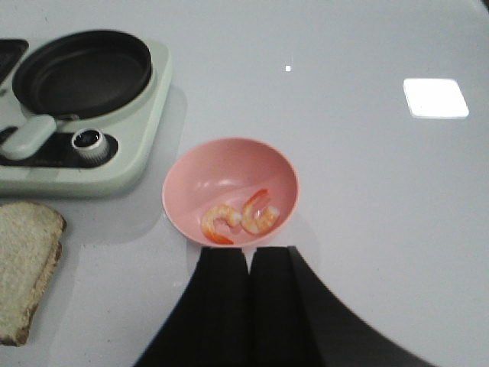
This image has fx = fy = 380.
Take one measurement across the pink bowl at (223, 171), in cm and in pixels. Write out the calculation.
Real span ≈ 13.3 cm
Opposite edges: (162, 192), (298, 192)
Apparent span = 298 - 162 = 136 px
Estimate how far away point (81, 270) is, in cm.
38.5
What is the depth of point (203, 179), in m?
0.415
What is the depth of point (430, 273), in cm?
36.9
